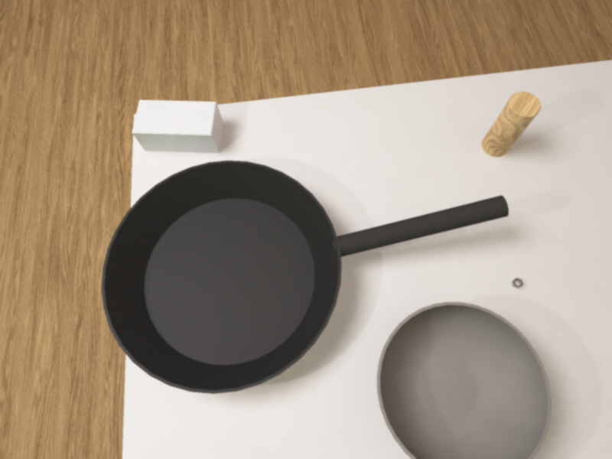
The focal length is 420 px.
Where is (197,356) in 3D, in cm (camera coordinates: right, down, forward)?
(-11.0, 13.0, 43.3)

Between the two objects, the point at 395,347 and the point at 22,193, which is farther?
the point at 22,193

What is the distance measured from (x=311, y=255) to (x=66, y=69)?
1412 millimetres

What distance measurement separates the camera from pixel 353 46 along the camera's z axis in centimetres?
146.0

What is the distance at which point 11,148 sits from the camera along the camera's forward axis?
4.423ft

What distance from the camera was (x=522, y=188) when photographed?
495 millimetres

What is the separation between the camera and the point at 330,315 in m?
0.404

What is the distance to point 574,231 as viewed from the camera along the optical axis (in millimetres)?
475

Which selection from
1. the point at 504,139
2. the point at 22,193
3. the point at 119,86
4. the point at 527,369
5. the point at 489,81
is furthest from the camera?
the point at 119,86

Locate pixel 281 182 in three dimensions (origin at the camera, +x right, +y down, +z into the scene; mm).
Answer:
(-27, -52, 465)

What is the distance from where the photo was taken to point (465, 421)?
40.5cm

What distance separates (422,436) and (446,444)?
0.023 m

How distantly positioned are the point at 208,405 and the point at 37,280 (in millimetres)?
1011

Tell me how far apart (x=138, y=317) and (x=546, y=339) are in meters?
0.419

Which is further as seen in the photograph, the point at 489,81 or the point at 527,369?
the point at 489,81

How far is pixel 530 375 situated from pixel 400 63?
49.36 inches

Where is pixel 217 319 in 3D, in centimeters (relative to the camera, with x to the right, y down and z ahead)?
(-9.3, 9.4, 44.6)

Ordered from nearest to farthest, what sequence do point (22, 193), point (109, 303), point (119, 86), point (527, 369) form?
point (527, 369) < point (109, 303) < point (22, 193) < point (119, 86)

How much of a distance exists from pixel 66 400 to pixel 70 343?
14.0 centimetres

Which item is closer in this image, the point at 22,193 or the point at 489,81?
the point at 489,81

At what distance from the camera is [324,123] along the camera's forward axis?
0.534m

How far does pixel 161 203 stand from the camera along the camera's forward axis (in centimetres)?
46.8

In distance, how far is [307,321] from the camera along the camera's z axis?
0.430 metres
